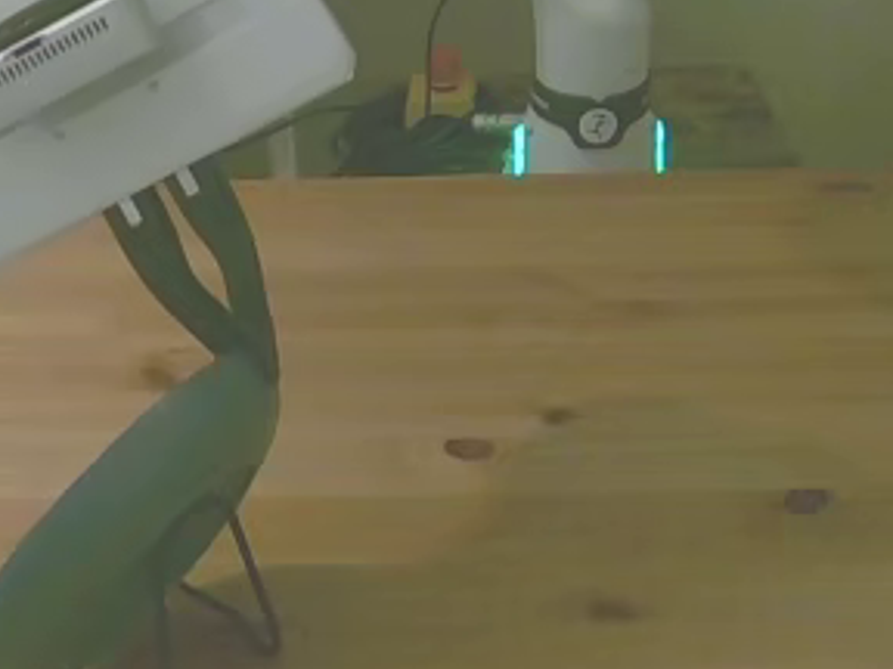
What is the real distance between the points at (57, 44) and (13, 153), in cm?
5.2
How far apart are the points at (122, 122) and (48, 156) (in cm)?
3.4
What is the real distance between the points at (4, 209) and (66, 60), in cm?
6.7
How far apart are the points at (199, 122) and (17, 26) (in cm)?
7.9
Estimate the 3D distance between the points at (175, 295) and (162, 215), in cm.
3.5
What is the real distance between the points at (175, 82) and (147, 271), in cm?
8.1
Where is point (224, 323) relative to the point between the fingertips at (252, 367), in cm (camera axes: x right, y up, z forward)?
-1.2, 1.9, -0.3
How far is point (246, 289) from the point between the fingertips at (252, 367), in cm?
3.8
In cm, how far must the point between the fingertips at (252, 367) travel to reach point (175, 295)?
4.7
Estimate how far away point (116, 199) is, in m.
0.508
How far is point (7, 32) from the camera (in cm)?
48.1
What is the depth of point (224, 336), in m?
0.518
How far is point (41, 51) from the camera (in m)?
0.478
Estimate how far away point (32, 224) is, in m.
0.504
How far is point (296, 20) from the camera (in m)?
0.485
